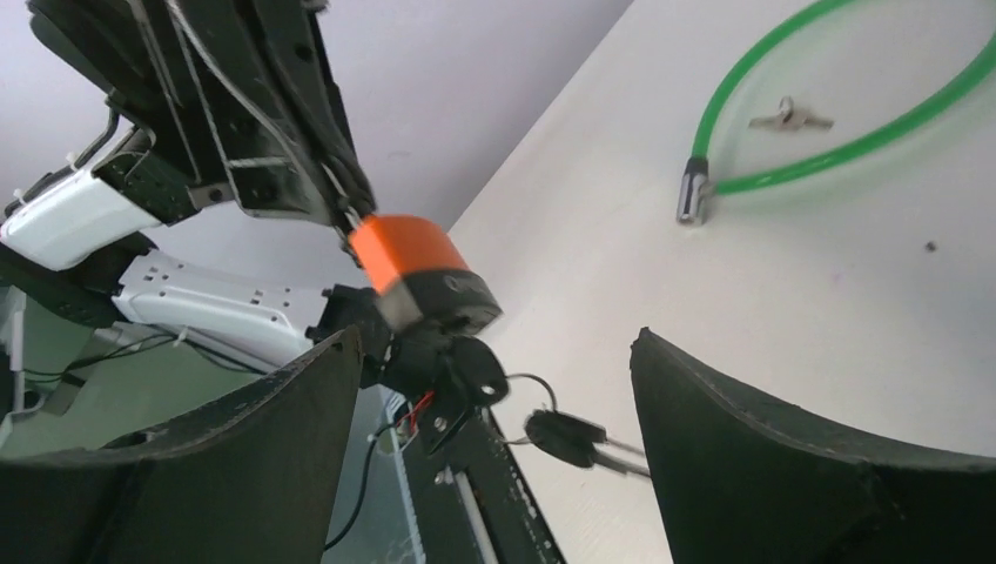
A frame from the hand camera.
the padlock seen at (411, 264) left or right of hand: left
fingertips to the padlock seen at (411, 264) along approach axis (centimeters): 2.2
